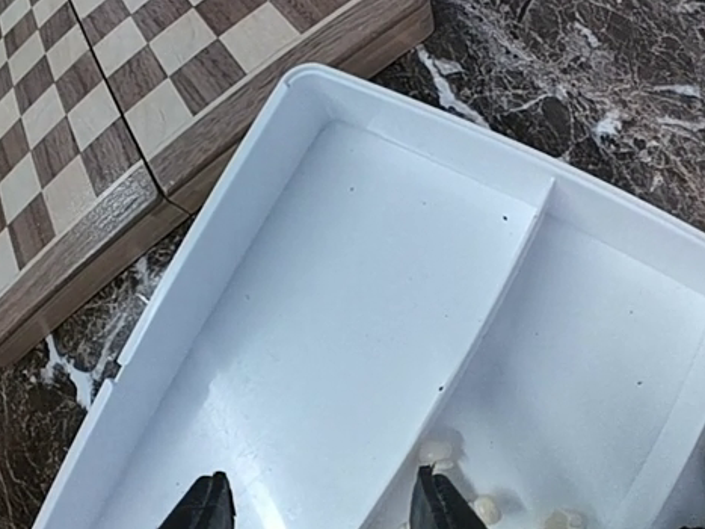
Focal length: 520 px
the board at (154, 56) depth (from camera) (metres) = 0.226
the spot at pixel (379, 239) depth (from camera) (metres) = 0.201
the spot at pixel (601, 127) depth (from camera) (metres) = 0.193
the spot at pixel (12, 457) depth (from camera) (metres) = 0.225
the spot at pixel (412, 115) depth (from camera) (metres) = 0.174
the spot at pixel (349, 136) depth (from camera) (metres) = 0.214
